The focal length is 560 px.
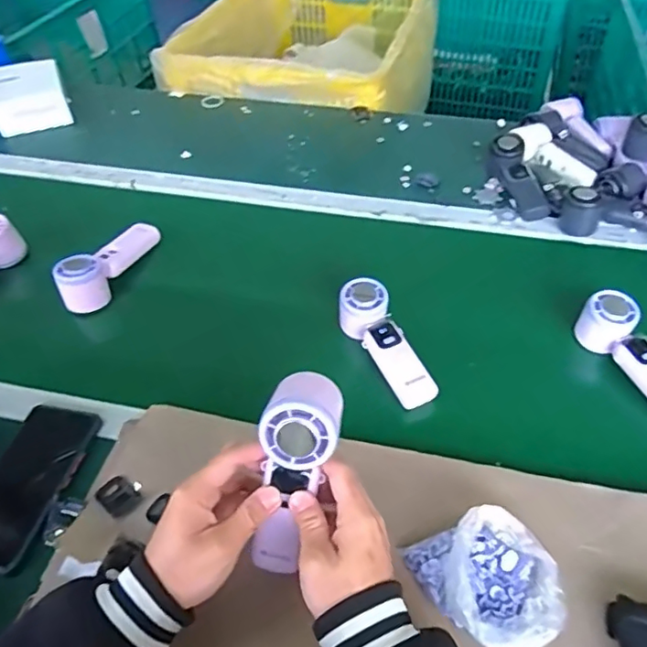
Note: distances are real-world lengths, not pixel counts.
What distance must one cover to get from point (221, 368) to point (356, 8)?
47.34 inches

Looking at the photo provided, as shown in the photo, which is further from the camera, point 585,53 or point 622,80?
point 585,53

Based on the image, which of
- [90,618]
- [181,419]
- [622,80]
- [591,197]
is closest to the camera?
[90,618]

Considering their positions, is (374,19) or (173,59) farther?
(374,19)

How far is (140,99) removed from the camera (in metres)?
1.16

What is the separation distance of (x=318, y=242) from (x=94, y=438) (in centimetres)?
39.7

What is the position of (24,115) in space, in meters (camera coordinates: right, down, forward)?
(-0.535, -0.373, 1.035)

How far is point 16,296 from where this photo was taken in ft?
2.66

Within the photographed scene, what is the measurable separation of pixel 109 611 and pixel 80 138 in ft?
2.97

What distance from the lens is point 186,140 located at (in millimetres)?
1052

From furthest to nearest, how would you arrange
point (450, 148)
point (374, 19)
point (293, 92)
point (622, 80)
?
point (374, 19) → point (622, 80) → point (293, 92) → point (450, 148)

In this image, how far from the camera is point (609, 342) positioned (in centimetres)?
61.3

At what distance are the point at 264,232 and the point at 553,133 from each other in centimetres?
50.6

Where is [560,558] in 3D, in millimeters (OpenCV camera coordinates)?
(205, 203, 469)

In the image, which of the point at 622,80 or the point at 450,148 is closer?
the point at 450,148

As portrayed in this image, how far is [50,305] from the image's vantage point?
32.08 inches

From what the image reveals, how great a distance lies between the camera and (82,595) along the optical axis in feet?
1.32

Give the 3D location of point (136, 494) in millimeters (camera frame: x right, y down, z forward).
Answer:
(-175, 161, 534)

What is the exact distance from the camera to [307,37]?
1611 mm

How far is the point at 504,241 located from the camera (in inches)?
31.08

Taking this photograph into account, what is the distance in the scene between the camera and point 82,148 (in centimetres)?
105.2

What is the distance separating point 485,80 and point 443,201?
0.96 metres

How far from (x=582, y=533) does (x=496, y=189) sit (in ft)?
1.82
